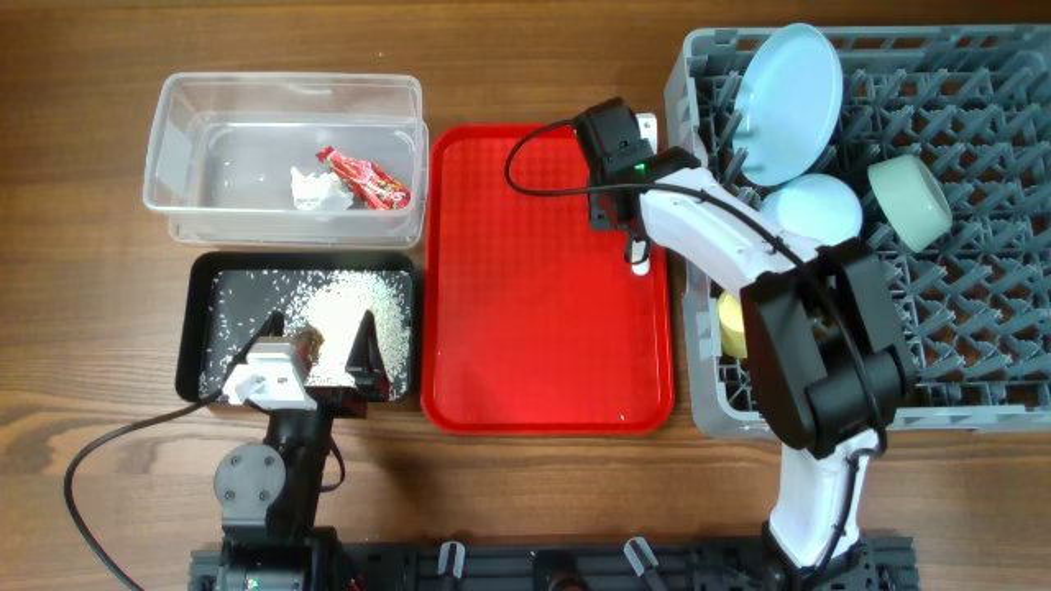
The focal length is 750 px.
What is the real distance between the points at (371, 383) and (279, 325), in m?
0.133
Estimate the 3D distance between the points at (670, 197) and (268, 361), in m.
0.430
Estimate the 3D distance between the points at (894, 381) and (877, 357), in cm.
2.0
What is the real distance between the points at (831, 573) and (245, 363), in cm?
57.8
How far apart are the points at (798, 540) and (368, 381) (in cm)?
41.0
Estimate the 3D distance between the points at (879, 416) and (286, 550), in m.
0.489
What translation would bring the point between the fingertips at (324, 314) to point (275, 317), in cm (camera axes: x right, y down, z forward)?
-4.9, 0.3, -0.1
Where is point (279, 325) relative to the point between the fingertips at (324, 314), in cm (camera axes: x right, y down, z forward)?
-4.8, 1.2, 0.9
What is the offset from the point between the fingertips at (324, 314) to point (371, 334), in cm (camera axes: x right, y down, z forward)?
5.1, 1.9, -1.3
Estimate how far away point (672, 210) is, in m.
0.623
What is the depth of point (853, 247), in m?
0.509
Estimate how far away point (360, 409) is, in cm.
71.9
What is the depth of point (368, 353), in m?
0.703
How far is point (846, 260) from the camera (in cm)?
50.0
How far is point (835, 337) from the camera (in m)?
0.535
